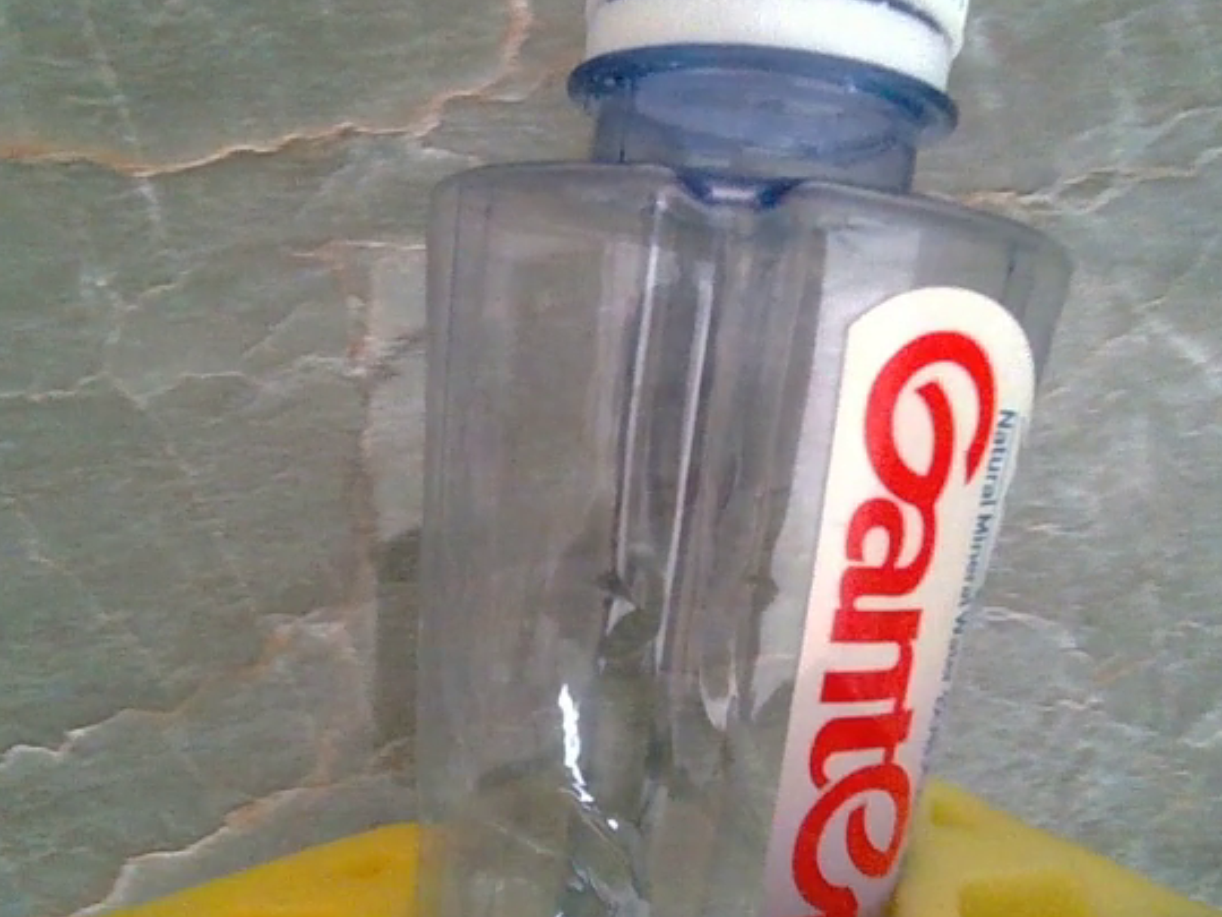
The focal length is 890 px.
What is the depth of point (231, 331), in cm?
11.4
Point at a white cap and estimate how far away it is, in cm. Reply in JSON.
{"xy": [890, 14], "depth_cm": 6.3}
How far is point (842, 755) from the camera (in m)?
0.061
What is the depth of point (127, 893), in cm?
12.5
